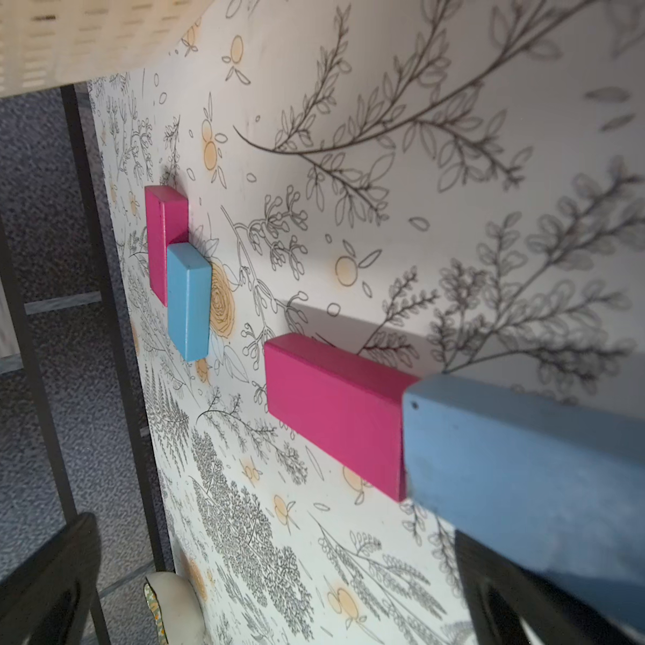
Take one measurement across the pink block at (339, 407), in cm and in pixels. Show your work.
Real size ≈ 3.1 cm
Opposite edges: (324, 449), (358, 356)
Size in pixels = √((358 - 324)² + (449 - 356)²) = 99 px
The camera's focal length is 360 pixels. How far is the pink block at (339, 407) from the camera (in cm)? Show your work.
Distance = focal length · real size / size in pixels = 360 · 3.1 / 99 = 11.3 cm
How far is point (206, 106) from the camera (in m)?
0.17
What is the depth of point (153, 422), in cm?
38.4
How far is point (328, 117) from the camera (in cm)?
11.1
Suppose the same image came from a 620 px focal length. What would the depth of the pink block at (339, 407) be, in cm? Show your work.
Distance = focal length · real size / size in pixels = 620 · 3.1 / 99 = 19.4 cm
